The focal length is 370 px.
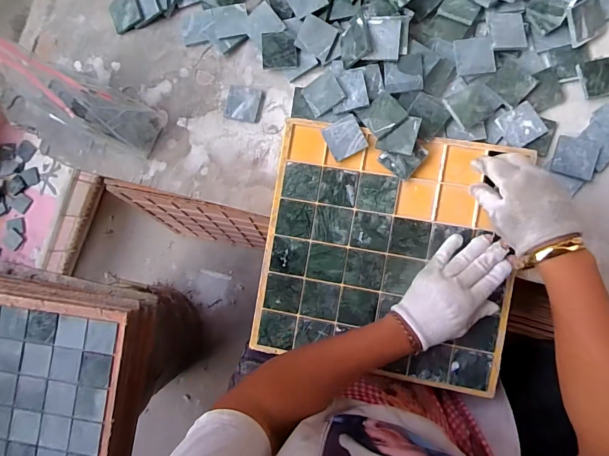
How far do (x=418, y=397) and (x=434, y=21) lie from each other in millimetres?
520

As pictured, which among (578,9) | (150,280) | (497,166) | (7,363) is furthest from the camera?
(150,280)

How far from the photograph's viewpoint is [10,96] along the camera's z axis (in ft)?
1.750

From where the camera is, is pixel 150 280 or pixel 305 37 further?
pixel 150 280

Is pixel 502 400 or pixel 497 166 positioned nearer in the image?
pixel 497 166

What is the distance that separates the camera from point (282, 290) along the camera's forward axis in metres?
0.508

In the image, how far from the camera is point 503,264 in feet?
1.422

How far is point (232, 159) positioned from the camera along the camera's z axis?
0.539m

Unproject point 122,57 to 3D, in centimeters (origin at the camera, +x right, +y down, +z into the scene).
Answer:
(-27.9, -26.2, 56.0)

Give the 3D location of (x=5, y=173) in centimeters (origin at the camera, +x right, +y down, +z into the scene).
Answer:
(-79.7, -14.6, 97.5)

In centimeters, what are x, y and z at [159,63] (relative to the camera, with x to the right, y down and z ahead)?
(-21.9, -24.9, 55.1)

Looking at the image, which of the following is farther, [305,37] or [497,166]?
[305,37]

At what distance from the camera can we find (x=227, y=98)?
54.1 centimetres

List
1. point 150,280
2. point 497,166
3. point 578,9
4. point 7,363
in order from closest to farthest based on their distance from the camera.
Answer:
1. point 497,166
2. point 578,9
3. point 7,363
4. point 150,280

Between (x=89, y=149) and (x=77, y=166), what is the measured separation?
3.0cm

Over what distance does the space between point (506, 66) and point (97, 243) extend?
3.334 feet

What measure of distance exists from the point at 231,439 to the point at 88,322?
0.368m

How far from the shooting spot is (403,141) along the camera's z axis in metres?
0.472

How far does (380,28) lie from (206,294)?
77.3cm

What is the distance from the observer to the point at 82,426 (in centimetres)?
53.7

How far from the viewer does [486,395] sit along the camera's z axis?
473 mm

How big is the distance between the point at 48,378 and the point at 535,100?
79.1 centimetres

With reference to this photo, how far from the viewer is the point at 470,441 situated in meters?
0.490
